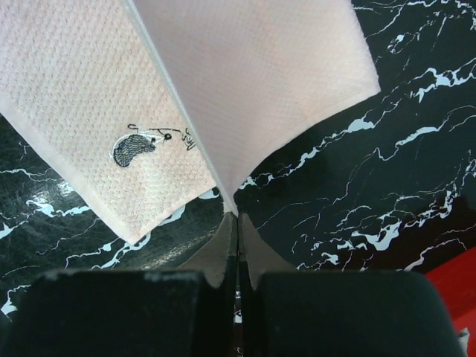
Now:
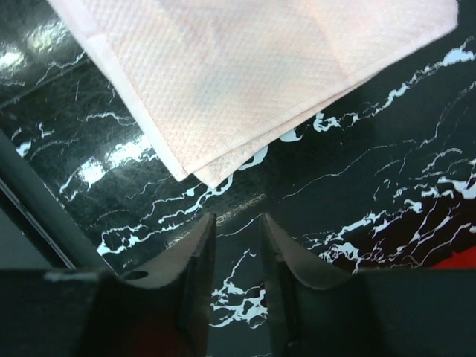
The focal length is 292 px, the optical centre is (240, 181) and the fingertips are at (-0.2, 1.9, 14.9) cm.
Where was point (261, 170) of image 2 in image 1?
[180, 225]
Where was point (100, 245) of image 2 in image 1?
[5, 304]
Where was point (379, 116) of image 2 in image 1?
[293, 176]
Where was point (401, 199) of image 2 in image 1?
[319, 252]
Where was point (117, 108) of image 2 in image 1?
[29, 165]
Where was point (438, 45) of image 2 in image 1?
[346, 115]
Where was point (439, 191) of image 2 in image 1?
[353, 244]
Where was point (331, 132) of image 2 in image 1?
[248, 190]
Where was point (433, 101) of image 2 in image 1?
[342, 162]
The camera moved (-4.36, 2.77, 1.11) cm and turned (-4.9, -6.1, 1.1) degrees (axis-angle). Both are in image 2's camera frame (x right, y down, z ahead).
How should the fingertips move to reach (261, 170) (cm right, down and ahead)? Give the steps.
Match in image 1: (180, 225)
Lens distortion: small
Corrected for the turn = (180, 225) rotated by (4.9, 6.1, -1.1) degrees = (213, 200)
Parallax in x = 213 - 261 = -48 px
Pixels from centre = 213 - 240 = -27 px
Depth = (focal length * move right - pixels from centre * move ahead) / parallax = (292 * (-4.36) - (-27) * 1.11) / (-48) = (-1273.12 - (-29.97)) / (-48) = -1243.15 / (-48) = 25.9 cm
Right of the camera = (x - centre x) * depth / focal length = (261 - 240) * 25.9 / 292 = 1.9 cm
Down from the camera = (y - centre y) * depth / focal length = (170 - 181) * 25.9 / 292 = -1.0 cm
Offset = (right, down, depth) - fingertips = (1.9, -1.0, 25.9) - (-0.2, 1.9, 14.9) = (2.1, -2.9, 11.0) cm
Between the fingers? no
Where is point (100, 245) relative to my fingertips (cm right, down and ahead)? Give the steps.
Match in image 1: (5, 304)
Lens distortion: small
Corrected for the turn = (5, 304) rotated by (4.9, 6.1, -1.1) degrees = (60, 272)
Parallax in x = 60 - 100 = -40 px
Pixels from centre = 60 - 240 = -180 px
Depth = (focal length * move right - pixels from centre * move ahead) / parallax = (292 * (-4.36) - (-180) * 1.11) / (-40) = (-1273.12 - (-199.8)) / (-40) = -1073.32 / (-40) = 26.8 cm
Right of the camera ~ -13.0 cm
Down from the camera ~ 5.9 cm
Offset = (right, down, depth) - fingertips = (-13.0, 5.9, 26.8) - (-0.2, 1.9, 14.9) = (-12.8, 4.0, 11.9) cm
Between the fingers? no
